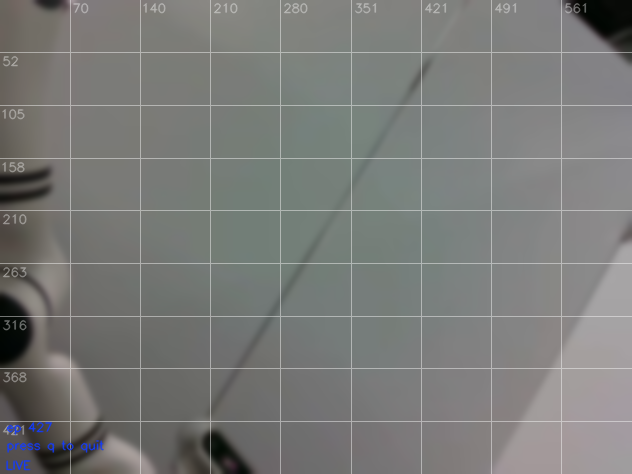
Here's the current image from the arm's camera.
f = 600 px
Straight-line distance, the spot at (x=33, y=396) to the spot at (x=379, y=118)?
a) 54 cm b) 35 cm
a
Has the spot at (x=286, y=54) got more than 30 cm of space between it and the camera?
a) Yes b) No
a
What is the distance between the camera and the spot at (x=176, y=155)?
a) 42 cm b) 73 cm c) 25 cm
b
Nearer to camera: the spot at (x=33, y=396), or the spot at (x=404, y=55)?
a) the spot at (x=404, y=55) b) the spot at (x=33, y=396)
b
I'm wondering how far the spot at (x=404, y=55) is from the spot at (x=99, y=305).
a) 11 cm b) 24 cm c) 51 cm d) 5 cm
c
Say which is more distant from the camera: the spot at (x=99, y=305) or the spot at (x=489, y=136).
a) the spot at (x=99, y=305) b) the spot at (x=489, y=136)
b
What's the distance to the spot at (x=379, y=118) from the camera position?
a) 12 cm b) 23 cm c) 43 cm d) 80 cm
d
